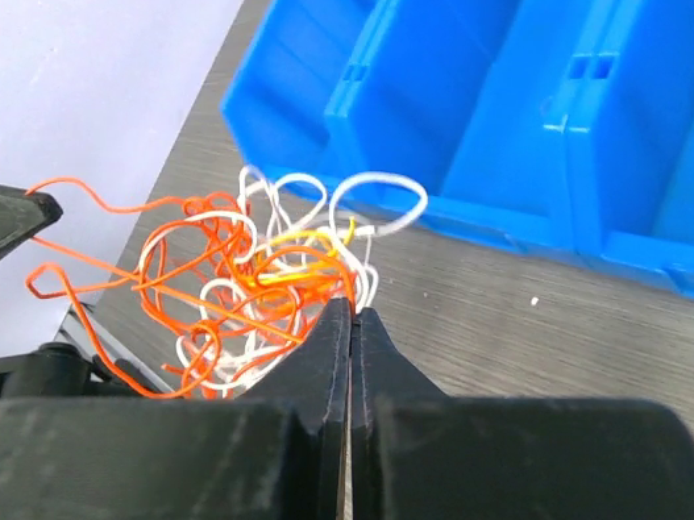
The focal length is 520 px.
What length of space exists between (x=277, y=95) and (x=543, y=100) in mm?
221

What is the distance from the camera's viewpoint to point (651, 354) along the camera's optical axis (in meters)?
0.26

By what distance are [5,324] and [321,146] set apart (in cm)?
52.9

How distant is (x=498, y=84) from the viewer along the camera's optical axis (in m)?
0.39

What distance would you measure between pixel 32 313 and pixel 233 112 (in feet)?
1.64

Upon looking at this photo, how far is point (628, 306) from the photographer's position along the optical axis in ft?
0.91

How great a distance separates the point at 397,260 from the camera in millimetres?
396

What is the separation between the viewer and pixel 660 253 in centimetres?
22.5

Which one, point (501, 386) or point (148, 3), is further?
point (148, 3)

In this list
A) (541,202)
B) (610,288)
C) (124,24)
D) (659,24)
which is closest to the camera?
(659,24)

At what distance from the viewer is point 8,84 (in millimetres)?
647

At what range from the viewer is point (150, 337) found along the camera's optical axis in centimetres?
58.8

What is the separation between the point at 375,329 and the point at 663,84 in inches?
8.67

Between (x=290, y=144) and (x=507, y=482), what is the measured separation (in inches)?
18.02

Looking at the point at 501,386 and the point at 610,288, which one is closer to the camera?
the point at 610,288

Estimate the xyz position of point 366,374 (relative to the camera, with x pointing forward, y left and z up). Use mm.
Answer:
(93, -4, -21)

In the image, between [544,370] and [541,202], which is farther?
[541,202]

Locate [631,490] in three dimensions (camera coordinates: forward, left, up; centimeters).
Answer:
(3.1, -1.8, -1.4)

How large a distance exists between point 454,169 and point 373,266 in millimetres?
98

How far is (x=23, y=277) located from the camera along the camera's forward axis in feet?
2.33

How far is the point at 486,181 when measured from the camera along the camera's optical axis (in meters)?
0.36

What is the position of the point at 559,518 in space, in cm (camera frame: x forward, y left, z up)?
(3.0, -1.3, -1.5)

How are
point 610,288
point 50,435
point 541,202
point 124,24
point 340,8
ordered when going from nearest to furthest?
point 50,435, point 610,288, point 541,202, point 340,8, point 124,24
